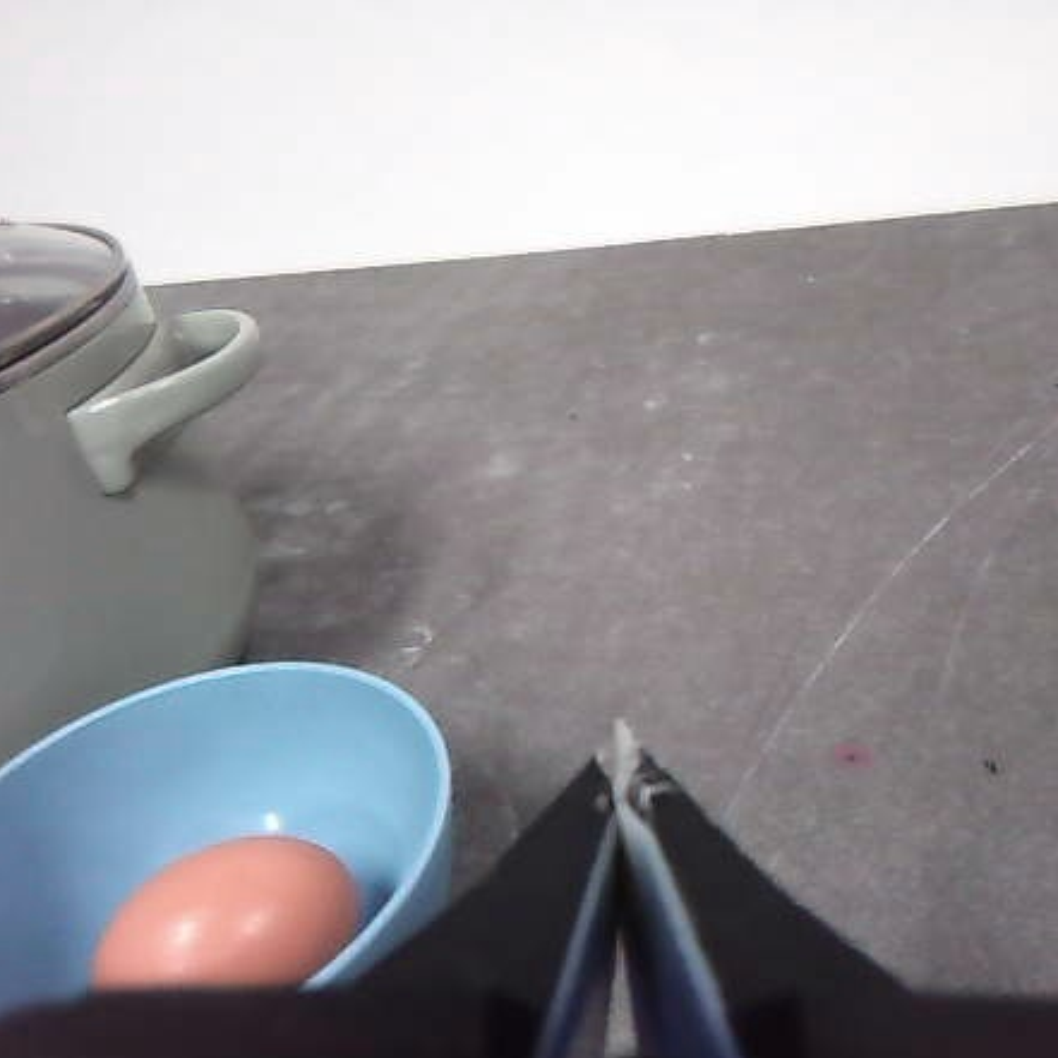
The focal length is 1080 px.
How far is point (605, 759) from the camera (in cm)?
12.7
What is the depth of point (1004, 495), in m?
0.411
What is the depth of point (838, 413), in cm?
49.0
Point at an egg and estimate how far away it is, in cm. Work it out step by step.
Pixel: (255, 910)
Endpoints: (117, 912), (359, 908)
Apparent span = sqrt((359 - 117)^2 + (912 - 908)^2) = 242 px
Physical span: about 5.3 cm
Distance from the camera = focal length * physical span / apparent span = 1080 * 5.3 / 242 = 23.7 cm
